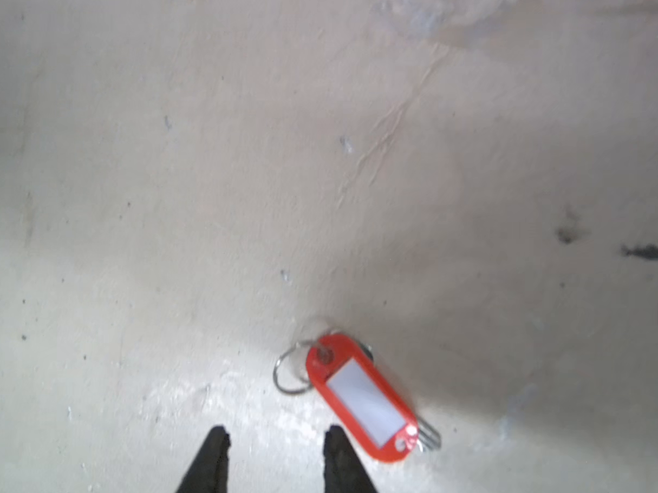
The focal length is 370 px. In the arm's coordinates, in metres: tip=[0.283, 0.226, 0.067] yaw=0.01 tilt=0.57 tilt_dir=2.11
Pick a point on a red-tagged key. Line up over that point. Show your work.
Red-tagged key: pixel (366, 402)
Going straight down, the gripper lands at: (311, 389)
Offset right in the picture ≈ 0.021 m
Offset up in the picture ≈ -0.003 m
Picture right, in the arm's axes = (cos(yaw), sin(yaw)) = (cos(0.01), sin(0.01)) = (1.000, 0.010)
Picture up, in the arm's axes = (-sin(yaw), cos(yaw)) = (-0.010, 1.000)
Move = offset right · picture right + offset up · picture up = 0.021 · (1.000, 0.010) + (-0.003) · (-0.010, 1.000) = (0.021, -0.003) m
Goal = tip + move = (0.283, 0.226) + (0.021, -0.003) = (0.304, 0.223) m
Distance to move = √(0.021² + (-0.003)²) = 0.021 m
Lined up to begin with (within 0.02 m)? 0.021 ≥ 0.02, so no
